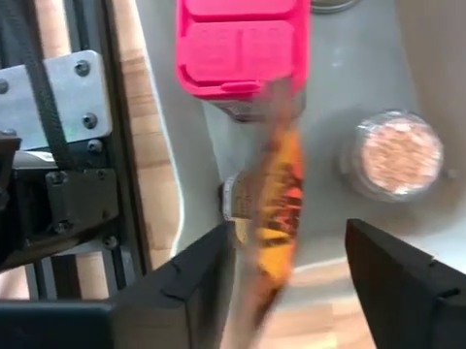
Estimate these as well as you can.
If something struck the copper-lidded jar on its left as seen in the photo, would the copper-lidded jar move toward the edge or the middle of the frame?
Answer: the edge
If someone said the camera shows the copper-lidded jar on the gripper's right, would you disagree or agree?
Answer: agree
